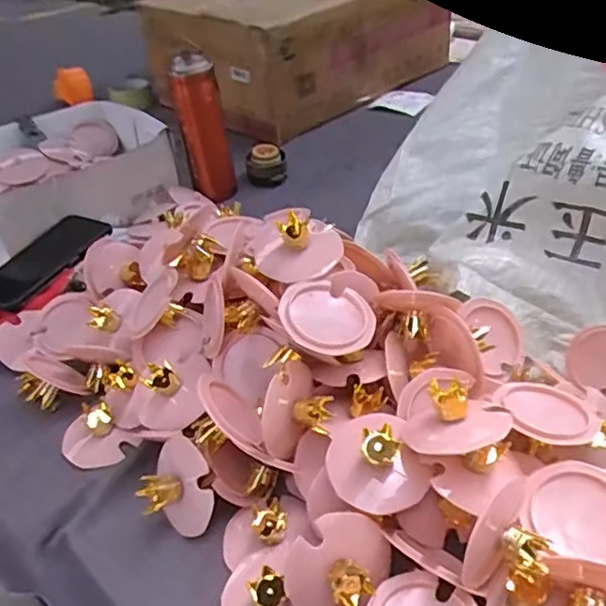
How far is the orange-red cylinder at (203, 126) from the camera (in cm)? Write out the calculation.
Edges: (186, 50), (217, 202)
True size ≈ 23.2 cm
Size in pixels = √((217 − 186)² + (202 − 50)²) = 155 px
Focal length ≈ 590 px
Distance = focal length × true size ÷ size in pixels = 590 × 23.2 ÷ 155 = 88.3 cm
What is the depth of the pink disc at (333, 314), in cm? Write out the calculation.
Edges: (278, 318), (376, 318)
True size ≈ 7.8 cm
Size in pixels = 376 − 278 = 98 px
Distance = focal length × true size ÷ size in pixels = 590 × 7.8 ÷ 98 = 47.0 cm
